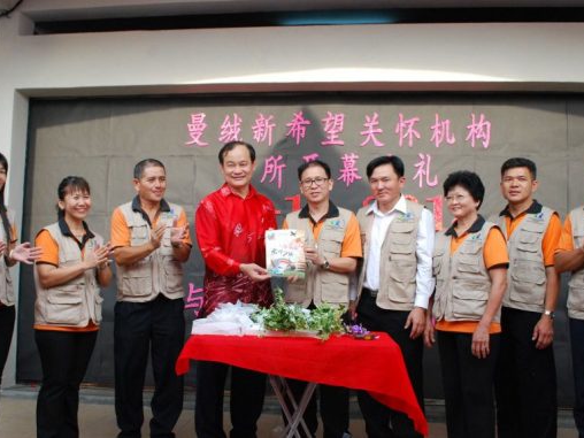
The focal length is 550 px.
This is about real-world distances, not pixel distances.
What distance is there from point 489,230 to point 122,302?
227 cm

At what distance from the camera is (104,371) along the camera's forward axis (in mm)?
4949

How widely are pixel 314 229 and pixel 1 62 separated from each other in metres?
3.54

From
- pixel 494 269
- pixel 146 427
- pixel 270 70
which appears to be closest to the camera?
pixel 494 269

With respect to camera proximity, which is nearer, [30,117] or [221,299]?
[221,299]

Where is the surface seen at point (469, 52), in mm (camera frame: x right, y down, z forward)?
(1491, -1405, 4736)

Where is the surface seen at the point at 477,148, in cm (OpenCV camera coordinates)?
(162, -61, 492)

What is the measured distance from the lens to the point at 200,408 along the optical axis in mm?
3225

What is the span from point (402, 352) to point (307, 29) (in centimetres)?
294

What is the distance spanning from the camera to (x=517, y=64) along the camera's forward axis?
4.72 metres

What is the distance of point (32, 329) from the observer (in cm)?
500

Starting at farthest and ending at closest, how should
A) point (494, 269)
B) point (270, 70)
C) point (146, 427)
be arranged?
point (270, 70) → point (146, 427) → point (494, 269)

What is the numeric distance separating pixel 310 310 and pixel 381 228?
0.72 m

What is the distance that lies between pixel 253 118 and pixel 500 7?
2.44 metres

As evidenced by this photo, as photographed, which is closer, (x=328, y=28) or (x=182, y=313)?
(x=182, y=313)

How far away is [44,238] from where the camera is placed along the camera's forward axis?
124 inches

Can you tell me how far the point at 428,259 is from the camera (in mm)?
3334

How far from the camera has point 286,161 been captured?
4.95 meters

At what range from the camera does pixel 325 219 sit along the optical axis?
134 inches

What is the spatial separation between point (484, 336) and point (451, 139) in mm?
2314

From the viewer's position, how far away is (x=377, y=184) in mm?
3375

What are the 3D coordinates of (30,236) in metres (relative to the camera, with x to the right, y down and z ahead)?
(-2.48, 0.16, 5.05)

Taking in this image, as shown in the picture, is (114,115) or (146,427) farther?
(114,115)
